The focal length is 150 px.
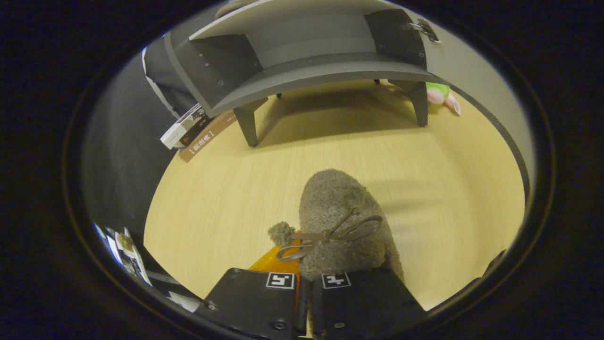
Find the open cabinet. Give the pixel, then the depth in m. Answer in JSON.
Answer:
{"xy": [306, 71], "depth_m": 0.200}

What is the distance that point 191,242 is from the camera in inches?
7.26

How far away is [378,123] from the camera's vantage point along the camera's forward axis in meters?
0.273

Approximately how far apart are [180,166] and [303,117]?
44.0 cm

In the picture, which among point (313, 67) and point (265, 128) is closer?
point (313, 67)

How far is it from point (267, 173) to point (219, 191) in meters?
0.106

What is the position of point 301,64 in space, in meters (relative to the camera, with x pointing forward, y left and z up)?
(0.259, 0.011, 0.280)

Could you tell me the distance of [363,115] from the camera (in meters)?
0.301

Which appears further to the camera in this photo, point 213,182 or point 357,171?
point 213,182

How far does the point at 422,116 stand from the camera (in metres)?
0.218

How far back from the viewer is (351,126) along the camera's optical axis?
0.927 feet

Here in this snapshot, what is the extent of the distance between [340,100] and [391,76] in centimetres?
22.4

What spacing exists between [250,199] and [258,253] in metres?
0.096

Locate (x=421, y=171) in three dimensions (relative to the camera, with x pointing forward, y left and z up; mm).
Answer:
(180, -173, 1)

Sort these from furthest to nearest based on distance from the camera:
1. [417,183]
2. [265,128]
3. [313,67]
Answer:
[265,128] → [313,67] → [417,183]

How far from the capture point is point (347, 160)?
228mm

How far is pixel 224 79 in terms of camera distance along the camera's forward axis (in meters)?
0.212

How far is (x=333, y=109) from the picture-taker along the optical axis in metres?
0.342
